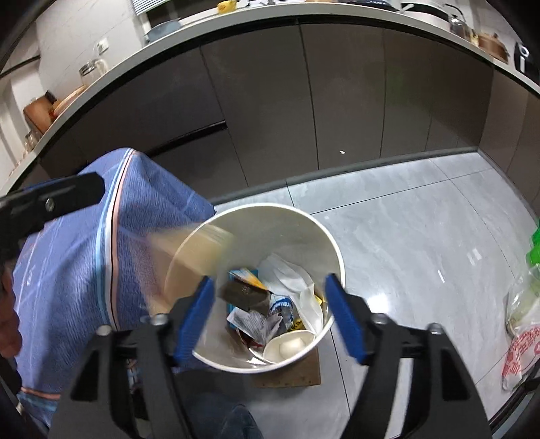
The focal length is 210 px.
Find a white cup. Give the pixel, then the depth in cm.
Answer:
(287, 344), 27.6 cm

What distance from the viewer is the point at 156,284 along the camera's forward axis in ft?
0.64

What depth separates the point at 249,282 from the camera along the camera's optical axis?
1.040 feet

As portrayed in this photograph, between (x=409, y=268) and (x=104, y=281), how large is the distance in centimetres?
79.5

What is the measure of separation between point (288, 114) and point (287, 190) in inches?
14.53

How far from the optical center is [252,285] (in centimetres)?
31.5

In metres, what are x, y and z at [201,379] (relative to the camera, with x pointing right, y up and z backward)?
(-0.226, -0.504, -0.509)

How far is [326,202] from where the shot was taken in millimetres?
873

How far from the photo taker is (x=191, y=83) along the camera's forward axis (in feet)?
1.81

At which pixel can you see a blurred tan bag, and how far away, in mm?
(189, 250), 245 mm

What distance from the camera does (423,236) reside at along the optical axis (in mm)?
655

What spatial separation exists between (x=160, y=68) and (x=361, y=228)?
944mm

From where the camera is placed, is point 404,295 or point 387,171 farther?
point 387,171

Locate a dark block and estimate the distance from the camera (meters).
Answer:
(246, 294), 0.313 meters

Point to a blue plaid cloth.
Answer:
[68, 270]

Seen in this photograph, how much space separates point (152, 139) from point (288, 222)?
0.72 m

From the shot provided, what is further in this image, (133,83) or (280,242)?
(133,83)

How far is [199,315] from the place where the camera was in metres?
0.09

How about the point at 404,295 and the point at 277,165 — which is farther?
the point at 277,165

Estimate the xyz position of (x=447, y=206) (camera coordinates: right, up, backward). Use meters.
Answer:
(0.814, 0.083, -0.701)

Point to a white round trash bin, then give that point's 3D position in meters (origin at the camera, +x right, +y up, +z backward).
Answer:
(332, 250), at (0.062, -0.026, -0.200)

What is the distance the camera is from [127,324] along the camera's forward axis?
154 millimetres
